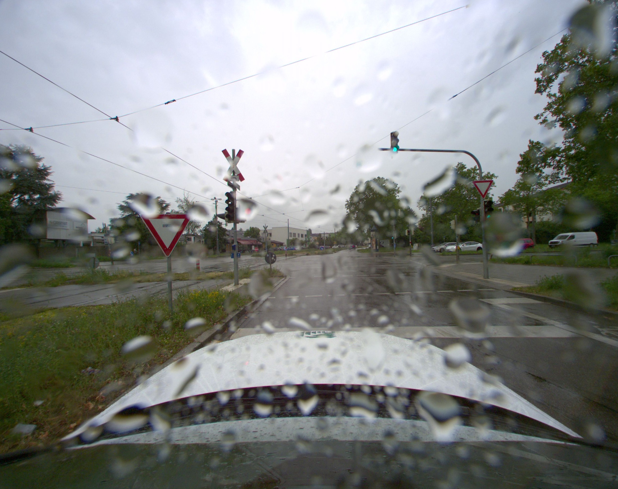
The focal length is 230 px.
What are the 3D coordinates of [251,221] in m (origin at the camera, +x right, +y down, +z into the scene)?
(-2.48, -0.87, 9.33)

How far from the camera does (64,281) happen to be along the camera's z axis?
10.4 metres

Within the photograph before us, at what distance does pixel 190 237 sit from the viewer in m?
41.7

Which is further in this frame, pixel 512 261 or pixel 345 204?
pixel 345 204

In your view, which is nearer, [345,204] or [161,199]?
[345,204]

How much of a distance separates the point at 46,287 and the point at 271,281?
9.15m

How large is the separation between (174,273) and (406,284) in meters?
12.7

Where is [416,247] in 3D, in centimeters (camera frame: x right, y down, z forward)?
(1876, 80, 4192)

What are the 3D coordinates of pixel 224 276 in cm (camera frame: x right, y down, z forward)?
(-416, 155, 1090)

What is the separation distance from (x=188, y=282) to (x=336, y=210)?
27997 mm

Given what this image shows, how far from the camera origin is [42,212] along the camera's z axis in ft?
122

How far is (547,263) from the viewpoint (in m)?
11.8

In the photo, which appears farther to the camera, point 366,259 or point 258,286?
point 366,259

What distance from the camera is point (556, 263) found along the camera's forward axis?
11.7m

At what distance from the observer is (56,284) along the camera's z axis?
982 centimetres

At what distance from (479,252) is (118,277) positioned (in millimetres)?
30144

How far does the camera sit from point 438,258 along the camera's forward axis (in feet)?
64.7

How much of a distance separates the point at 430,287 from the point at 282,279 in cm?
579

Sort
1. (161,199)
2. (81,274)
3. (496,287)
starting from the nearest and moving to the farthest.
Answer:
(496,287)
(81,274)
(161,199)

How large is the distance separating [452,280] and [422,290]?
2.91m

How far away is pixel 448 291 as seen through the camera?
23.5 feet

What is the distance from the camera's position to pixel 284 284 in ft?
29.7

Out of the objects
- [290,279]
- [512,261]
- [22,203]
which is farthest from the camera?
[22,203]
